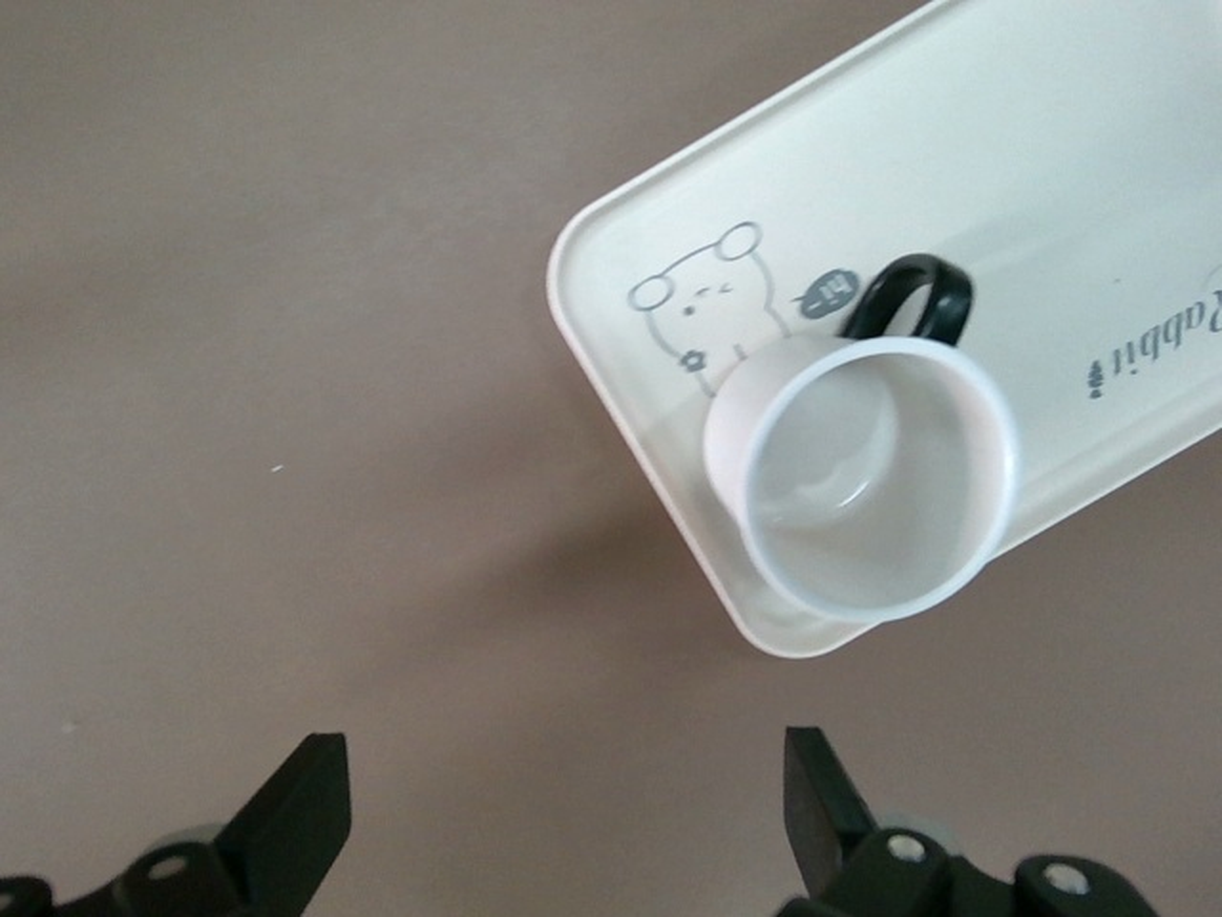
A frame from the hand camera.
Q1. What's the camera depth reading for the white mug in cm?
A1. roughly 32.8 cm

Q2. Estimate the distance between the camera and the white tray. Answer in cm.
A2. roughly 30.4 cm

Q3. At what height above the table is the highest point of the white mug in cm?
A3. roughly 8.7 cm

